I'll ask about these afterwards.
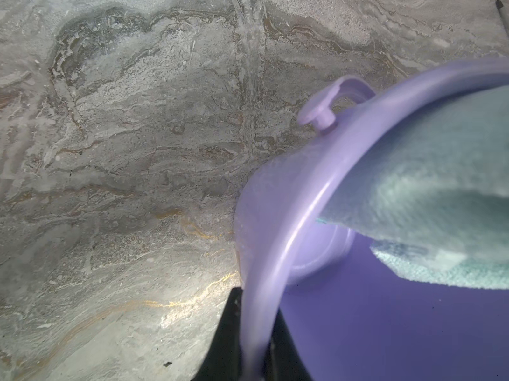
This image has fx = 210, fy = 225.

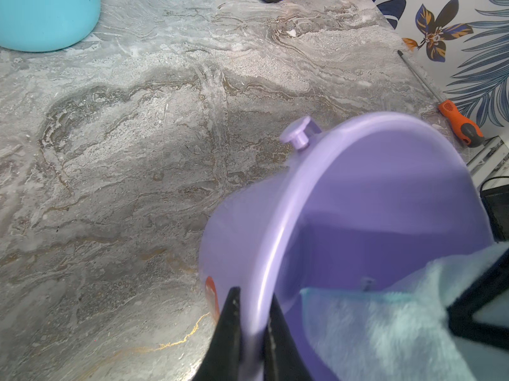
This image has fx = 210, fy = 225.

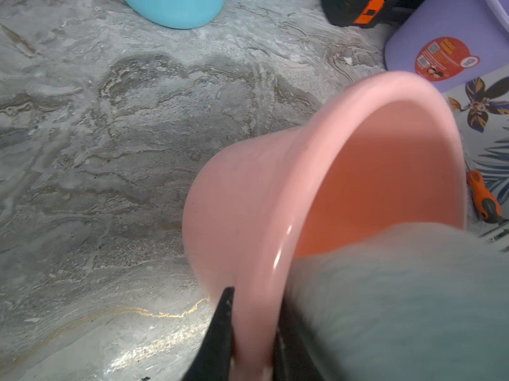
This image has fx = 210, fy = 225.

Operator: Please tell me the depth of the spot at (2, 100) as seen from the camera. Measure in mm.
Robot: 223
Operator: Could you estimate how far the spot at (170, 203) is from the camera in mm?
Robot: 257
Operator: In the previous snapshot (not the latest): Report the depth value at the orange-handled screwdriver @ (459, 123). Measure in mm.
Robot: 416
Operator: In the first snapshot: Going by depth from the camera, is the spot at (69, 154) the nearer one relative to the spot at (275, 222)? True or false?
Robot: false
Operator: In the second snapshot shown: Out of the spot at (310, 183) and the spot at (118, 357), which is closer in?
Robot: spot at (310, 183)
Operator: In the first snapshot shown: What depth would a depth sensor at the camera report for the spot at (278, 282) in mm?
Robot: 65
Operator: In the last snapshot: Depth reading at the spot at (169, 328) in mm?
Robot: 240
